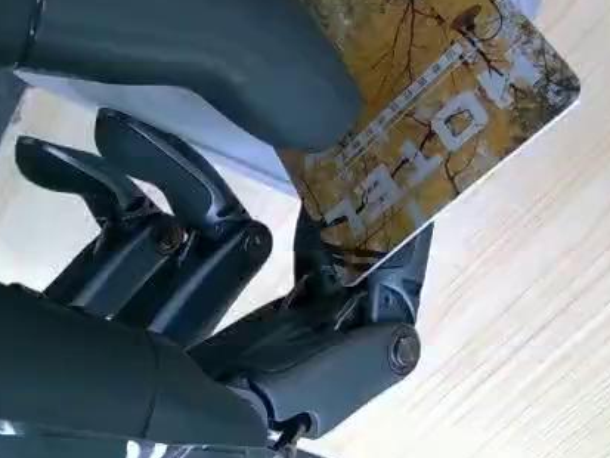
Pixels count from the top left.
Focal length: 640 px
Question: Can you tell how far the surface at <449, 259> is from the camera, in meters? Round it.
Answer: 0.23 m.

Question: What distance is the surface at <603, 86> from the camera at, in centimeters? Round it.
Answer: 19 cm.

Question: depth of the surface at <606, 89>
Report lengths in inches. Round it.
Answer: 7 in.

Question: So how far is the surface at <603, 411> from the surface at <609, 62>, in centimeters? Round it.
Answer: 18 cm.

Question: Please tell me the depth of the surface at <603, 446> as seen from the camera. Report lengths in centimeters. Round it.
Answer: 31 cm.

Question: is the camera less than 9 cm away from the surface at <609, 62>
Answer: No.

